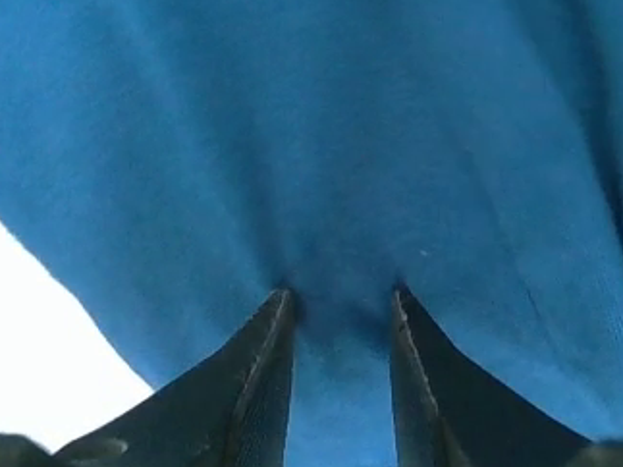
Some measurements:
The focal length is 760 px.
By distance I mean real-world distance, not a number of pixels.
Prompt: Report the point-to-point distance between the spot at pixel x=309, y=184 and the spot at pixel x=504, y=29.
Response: 44 millimetres

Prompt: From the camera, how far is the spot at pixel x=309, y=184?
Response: 138 millimetres

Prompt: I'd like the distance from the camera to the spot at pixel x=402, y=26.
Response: 118 millimetres

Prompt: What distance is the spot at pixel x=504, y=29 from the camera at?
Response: 115 millimetres

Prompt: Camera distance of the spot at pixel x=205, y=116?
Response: 133 millimetres

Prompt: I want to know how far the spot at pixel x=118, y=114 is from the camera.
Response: 134 millimetres

